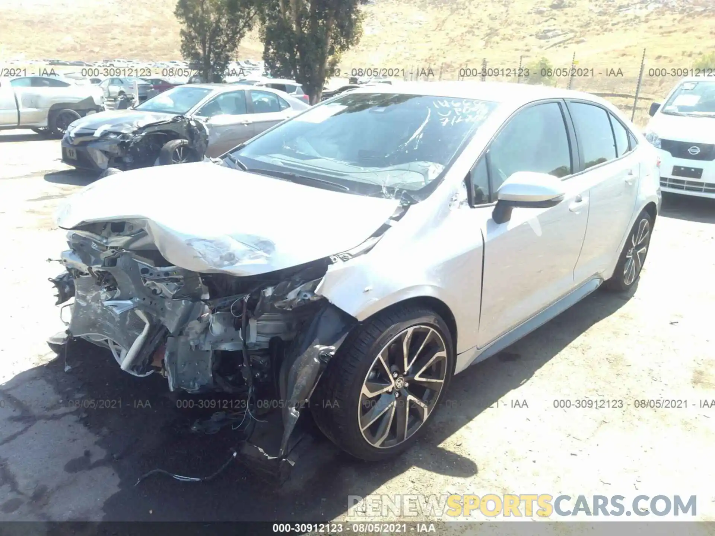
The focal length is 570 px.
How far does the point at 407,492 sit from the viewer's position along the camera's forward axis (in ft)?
9.04

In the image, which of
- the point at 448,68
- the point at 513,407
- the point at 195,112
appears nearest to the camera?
the point at 513,407

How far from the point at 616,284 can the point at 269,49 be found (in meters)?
20.0

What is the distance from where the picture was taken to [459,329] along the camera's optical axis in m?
3.03

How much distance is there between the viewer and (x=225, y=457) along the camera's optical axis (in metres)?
2.89

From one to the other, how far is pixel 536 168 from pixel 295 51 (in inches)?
770

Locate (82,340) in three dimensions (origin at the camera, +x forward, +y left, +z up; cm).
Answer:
(368, 178, -47)

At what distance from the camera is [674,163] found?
820 centimetres

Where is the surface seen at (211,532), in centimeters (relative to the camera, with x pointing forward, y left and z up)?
(248, 63, -115)

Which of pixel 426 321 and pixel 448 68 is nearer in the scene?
pixel 426 321

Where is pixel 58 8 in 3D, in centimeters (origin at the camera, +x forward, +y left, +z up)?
(6462, 3388, 2940)

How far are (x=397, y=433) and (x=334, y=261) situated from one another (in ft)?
3.20

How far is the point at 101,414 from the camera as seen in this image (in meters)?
3.20

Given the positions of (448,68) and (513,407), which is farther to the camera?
(448,68)

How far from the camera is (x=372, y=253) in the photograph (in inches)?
102

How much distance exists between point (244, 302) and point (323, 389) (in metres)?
0.54

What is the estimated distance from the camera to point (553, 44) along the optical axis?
176 feet

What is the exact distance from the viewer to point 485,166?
3139mm

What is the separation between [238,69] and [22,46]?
3477 centimetres

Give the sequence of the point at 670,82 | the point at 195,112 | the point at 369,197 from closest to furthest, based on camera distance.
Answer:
the point at 369,197 → the point at 195,112 → the point at 670,82

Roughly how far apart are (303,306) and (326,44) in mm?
20551

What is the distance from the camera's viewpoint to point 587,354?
4.09 m

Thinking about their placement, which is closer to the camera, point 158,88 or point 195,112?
point 195,112
